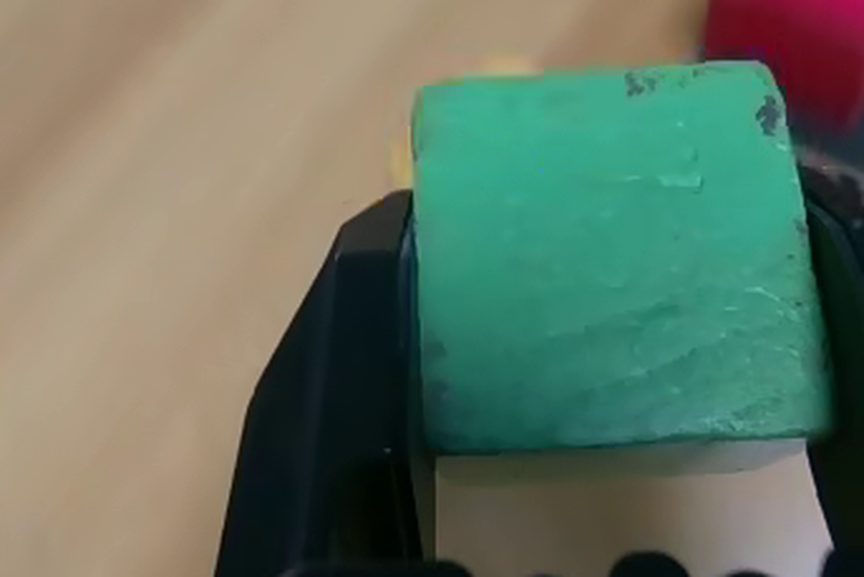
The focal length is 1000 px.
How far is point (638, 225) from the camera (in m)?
0.110
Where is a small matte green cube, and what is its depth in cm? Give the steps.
Pixel: (615, 255)
Edges: (420, 275), (809, 249)
Apparent size = sqrt((809 - 420)^2 + (275 - 249)^2) = 390 px
Physical size: about 4.2 cm
Distance from the camera = focal length * physical size / apparent size = 1000 * 4.2 / 390 = 10.8 cm
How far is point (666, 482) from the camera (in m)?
0.196
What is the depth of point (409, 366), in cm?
9.6
